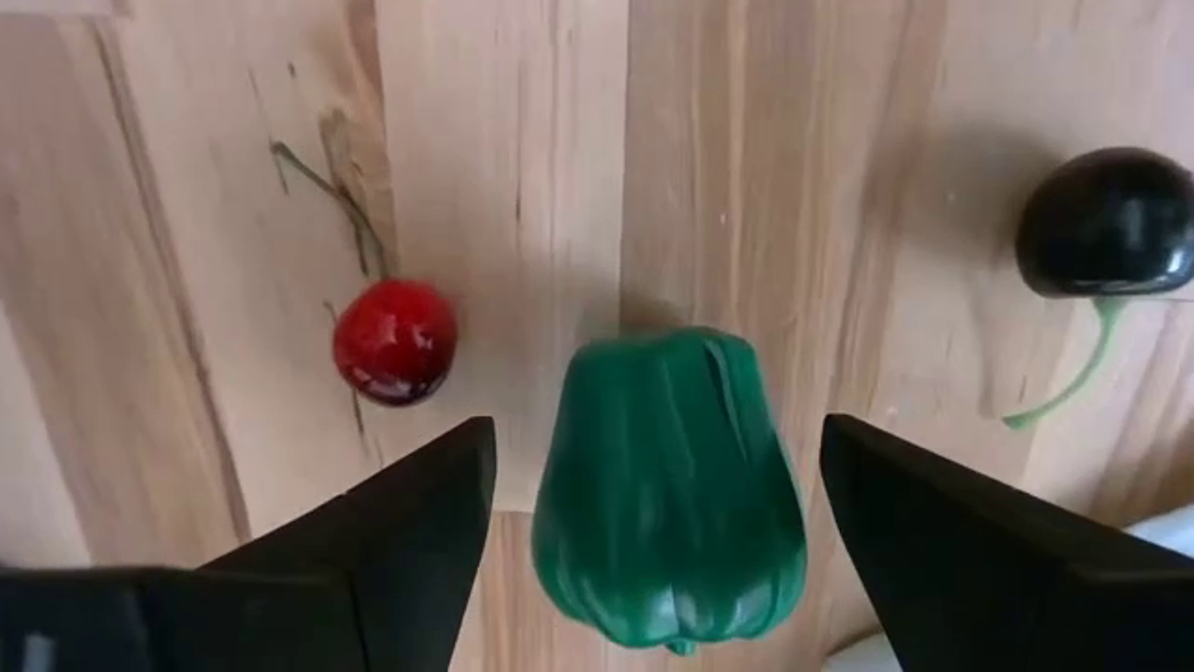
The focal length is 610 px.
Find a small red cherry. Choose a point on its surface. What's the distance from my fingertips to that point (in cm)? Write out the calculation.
Where the fingertips would meet: at (667, 440), depth ≈ 10.9 cm
Small red cherry: at (398, 340), depth ≈ 10.8 cm
Forward = object depth − fingertip depth = 10.8 − 10.9 = -0.1 cm
Right of the fingertips ≈ -4.8 cm
Down from the fingertips ≈ -1.8 cm
Distance = √(forward² + right² + down²) = √((-0.1)² + (-4.8)² + (-1.8)²) = 5.1 cm
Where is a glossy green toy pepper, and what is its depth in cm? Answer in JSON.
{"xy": [666, 490], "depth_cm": 8.9}
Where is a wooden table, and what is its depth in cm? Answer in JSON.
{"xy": [222, 223], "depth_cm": 12.1}
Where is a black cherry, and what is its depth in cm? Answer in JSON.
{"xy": [1105, 221], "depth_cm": 9.4}
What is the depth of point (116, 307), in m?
0.128
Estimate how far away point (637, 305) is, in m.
0.122
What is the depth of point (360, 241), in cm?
12.0
